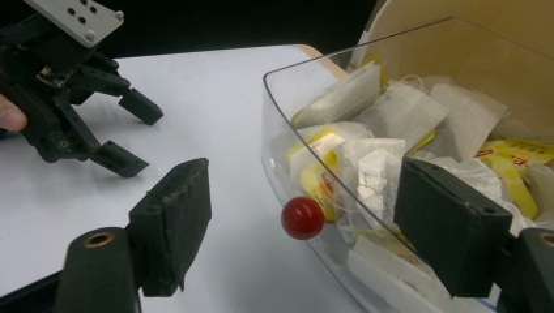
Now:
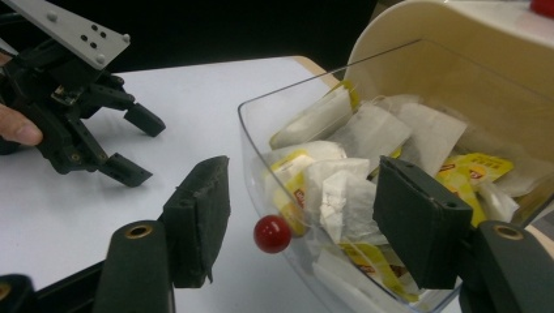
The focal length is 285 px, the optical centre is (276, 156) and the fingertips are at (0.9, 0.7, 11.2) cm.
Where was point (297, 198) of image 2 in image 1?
[325, 180]
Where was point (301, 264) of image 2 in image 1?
[329, 252]
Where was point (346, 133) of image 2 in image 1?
[374, 114]
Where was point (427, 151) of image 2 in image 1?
[463, 135]
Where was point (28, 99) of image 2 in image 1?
[10, 80]
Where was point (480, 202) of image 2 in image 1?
[528, 189]
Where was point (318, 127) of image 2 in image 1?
[344, 106]
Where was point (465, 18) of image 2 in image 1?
out of view
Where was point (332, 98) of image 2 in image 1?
[361, 74]
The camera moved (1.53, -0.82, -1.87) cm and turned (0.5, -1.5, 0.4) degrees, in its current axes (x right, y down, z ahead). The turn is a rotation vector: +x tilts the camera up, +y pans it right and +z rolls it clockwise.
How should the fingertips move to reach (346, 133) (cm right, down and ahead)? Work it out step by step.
In image 1: (374, 114)
Lens distortion: small
Without the rotation = (374, 114) rotated by (-0.5, 1.5, -0.4) degrees = (382, 115)
Shift in x = 382 - 346 = 36 px
Pixels from centre = 382 - 276 = 106 px
Depth = (focal length × move right - pixels from centre × move ahead) / shift = (285 × 1.53 - 106 × (-1.87)) / 36 = (436.05 - (-198.22)) / 36 = 634.27 / 36 = 17.6 cm
Right of the camera = (x - centre x) × depth / focal length = (346 - 276) × 17.6 / 285 = 4.3 cm
Down from the camera = (y - centre y) × depth / focal length = (133 - 156) × 17.6 / 285 = -1.4 cm
Offset = (right, down, depth) - fingertips = (4.3, -1.4, 17.6) - (0.9, 0.7, 11.2) = (3.4, -2.1, 6.4) cm
Between the fingers? no
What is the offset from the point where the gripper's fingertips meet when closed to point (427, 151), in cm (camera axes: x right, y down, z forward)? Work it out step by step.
In image 1: (463, 135)
Lens distortion: small
Without the rotation = (463, 135) rotated by (-0.5, 1.5, -0.4) degrees = (474, 136)
Shift in x = 474 - 427 = 47 px
Pixels from centre = 474 - 276 = 198 px
Depth = (focal length × move right - pixels from centre × move ahead) / shift = (285 × 1.53 - 198 × (-1.87)) / 47 = (436.05 - (-370.26)) / 47 = 806.31 / 47 = 17.2 cm
Right of the camera = (x - centre x) × depth / focal length = (427 - 276) × 17.2 / 285 = 9.1 cm
Down from the camera = (y - centre y) × depth / focal length = (151 - 156) × 17.2 / 285 = -0.3 cm
Offset = (right, down, depth) - fingertips = (9.1, -0.3, 17.2) - (0.9, 0.7, 11.2) = (8.2, -1.0, 6.0) cm
Between the fingers? no
